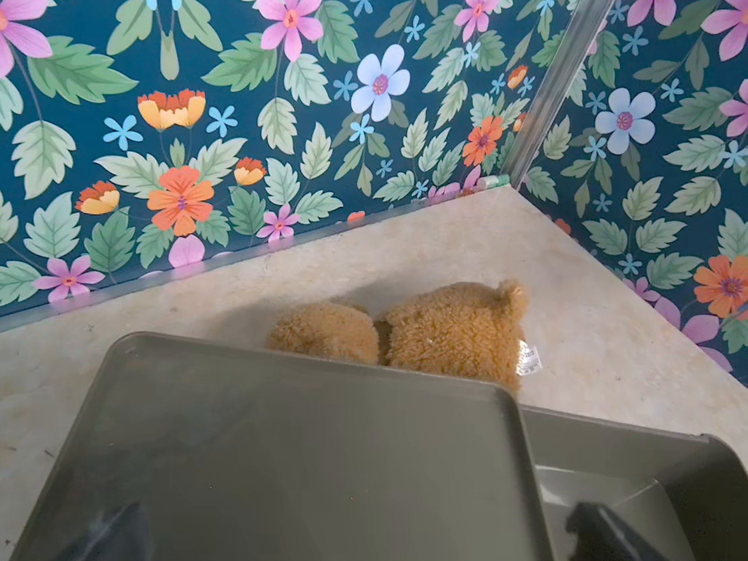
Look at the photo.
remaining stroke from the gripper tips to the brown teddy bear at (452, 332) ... 9.9 inches
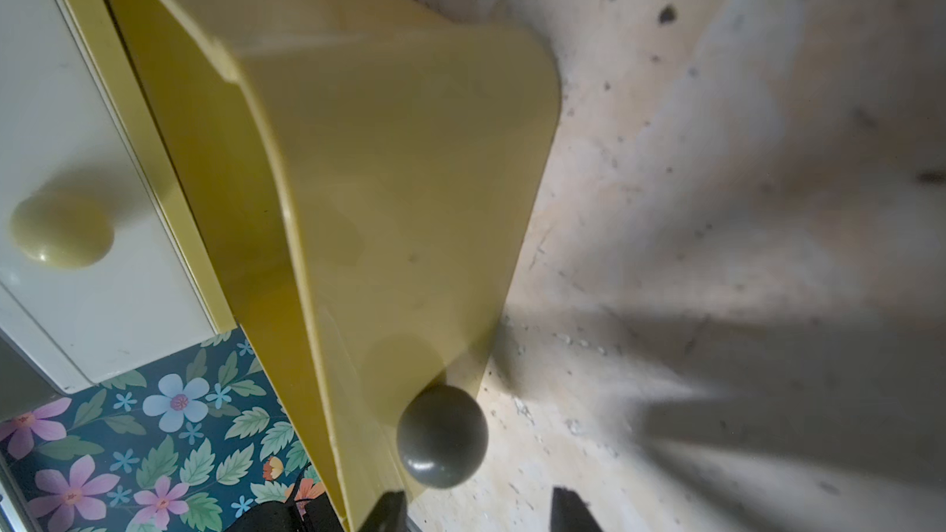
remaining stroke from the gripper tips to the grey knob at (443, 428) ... 0.8 inches
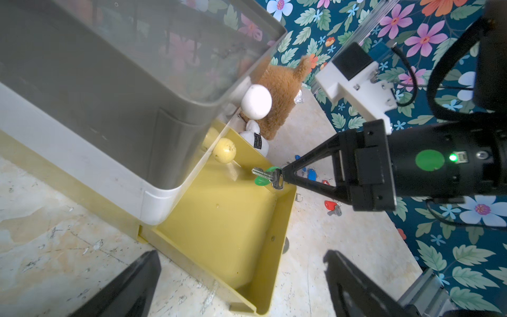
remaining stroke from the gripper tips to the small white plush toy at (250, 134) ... 11.1 inches
